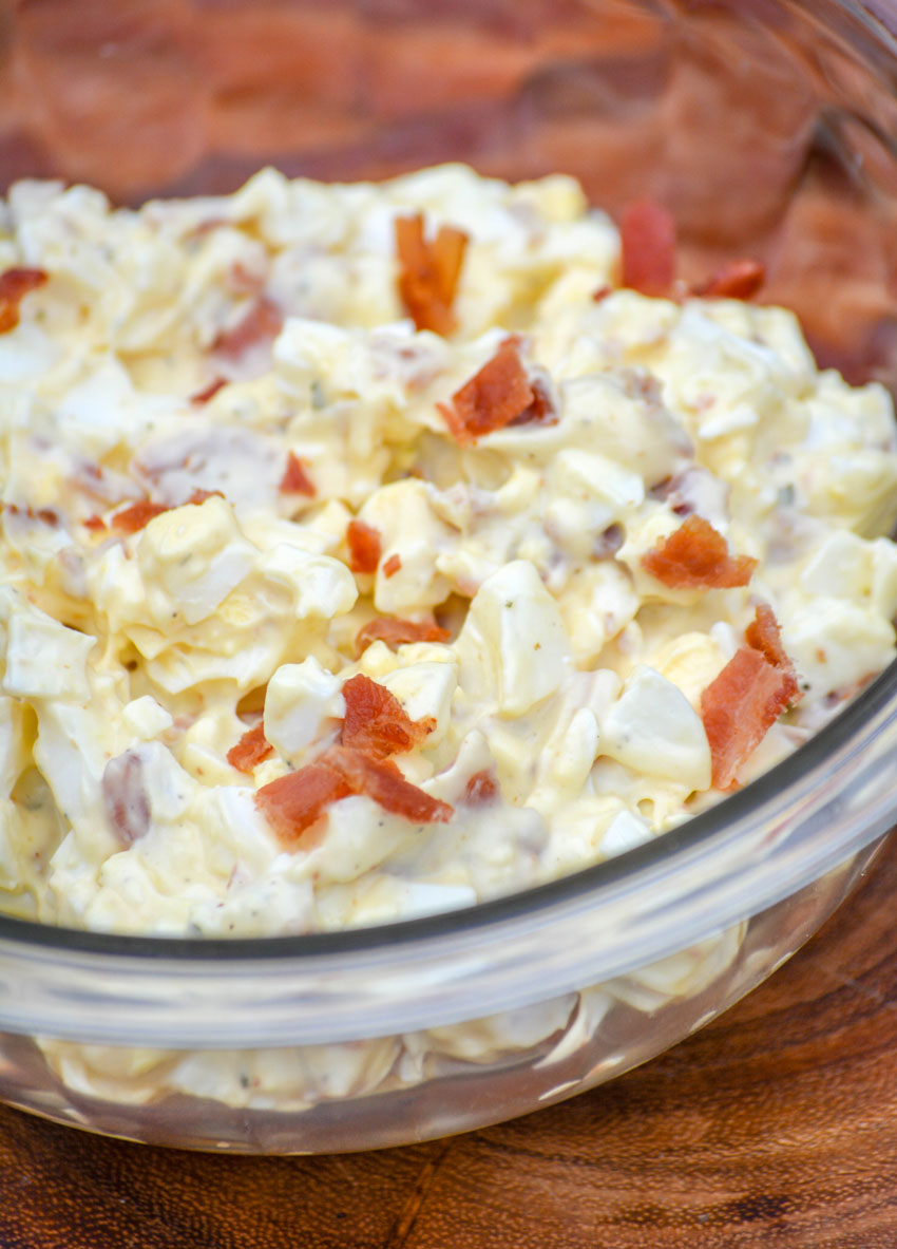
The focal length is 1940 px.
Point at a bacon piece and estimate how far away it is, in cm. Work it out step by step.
Position in the image: (742, 710)
Edge pixels: (712, 782), (765, 659)
Apparent span = sqrt((765 - 712)^2 + (782 - 659)^2) = 134 px
Real span: about 1.9 cm
Distance = focal length * real span / apparent span = 1940 * 1.9 / 134 = 27.5 cm
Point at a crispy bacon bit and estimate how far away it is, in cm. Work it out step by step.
Position in the image: (338, 783)
Edge pixels: (255, 796), (445, 803)
Apparent span = sqrt((445 - 255)^2 + (803 - 796)^2) = 190 px
Real span: about 2.6 cm
Distance = focal length * real span / apparent span = 1940 * 2.6 / 190 = 26.5 cm
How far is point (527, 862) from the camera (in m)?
0.269
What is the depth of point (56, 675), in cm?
27.8
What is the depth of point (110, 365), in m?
0.322
